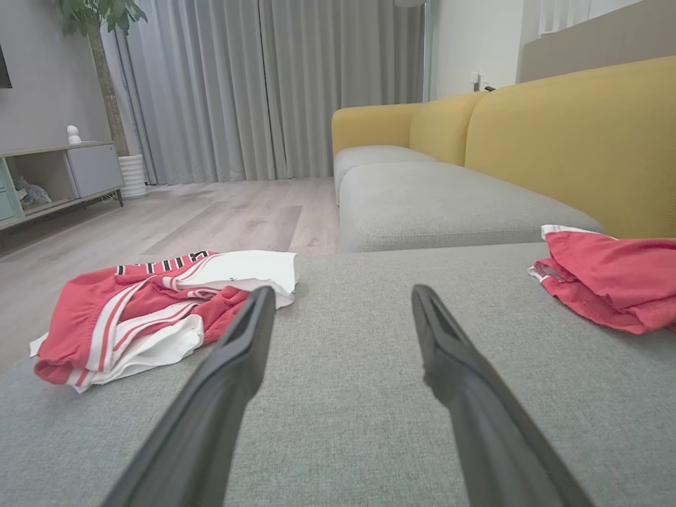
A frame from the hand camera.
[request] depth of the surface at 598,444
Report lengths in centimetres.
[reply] 19.0
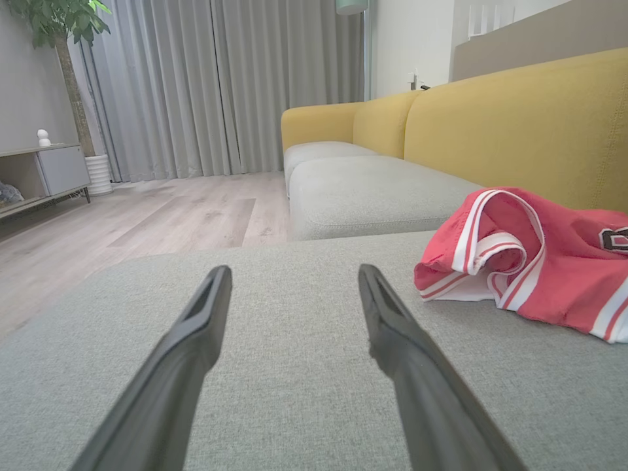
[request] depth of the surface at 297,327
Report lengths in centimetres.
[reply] 28.7
